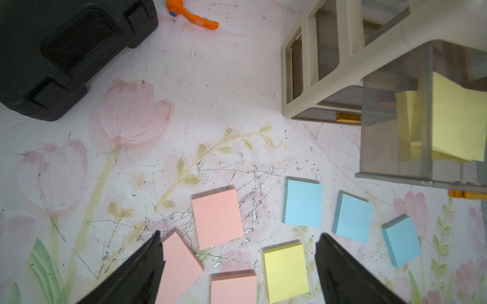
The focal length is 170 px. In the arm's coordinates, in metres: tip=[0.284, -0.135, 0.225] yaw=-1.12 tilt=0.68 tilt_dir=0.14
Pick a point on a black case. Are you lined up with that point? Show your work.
Black case: pixel (61, 38)
Where the gripper would land if lowered straight down: (211, 200)
Gap right in the image ~ -0.207 m
Gap up in the image ~ 0.207 m
Image right, in the arm's axes = (cos(yaw), sin(yaw)) = (cos(-1.12), sin(-1.12)) = (0.436, -0.900)
Image up, in the arm's axes = (-sin(yaw), cos(yaw)) = (0.900, 0.436)
Move = gap right * image right + gap up * image up = -0.207 * (0.436, -0.900) + 0.207 * (0.900, 0.436) = (0.096, 0.277) m
Goal = tip + move = (0.284, -0.135) + (0.096, 0.277) = (0.380, 0.142) m
Distance to move = sqrt(0.096**2 + 0.277**2) = 0.293 m
Lined up (within 0.02 m)? 0.293 >= 0.02, so no
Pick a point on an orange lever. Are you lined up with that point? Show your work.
Orange lever: pixel (176, 10)
Where the gripper would land if lowered straight down: (211, 200)
Gap right in the image ~ -0.071 m
Gap up in the image ~ 0.313 m
Image right, in the arm's axes = (cos(yaw), sin(yaw)) = (cos(-1.12), sin(-1.12)) = (0.436, -0.900)
Image up, in the arm's axes = (-sin(yaw), cos(yaw)) = (0.900, 0.436)
Move = gap right * image right + gap up * image up = -0.071 * (0.436, -0.900) + 0.313 * (0.900, 0.436) = (0.251, 0.200) m
Goal = tip + move = (0.284, -0.135) + (0.251, 0.200) = (0.535, 0.065) m
Distance to move = sqrt(0.251**2 + 0.200**2) = 0.321 m
Lined up (within 0.02 m)? 0.321 >= 0.02, so no
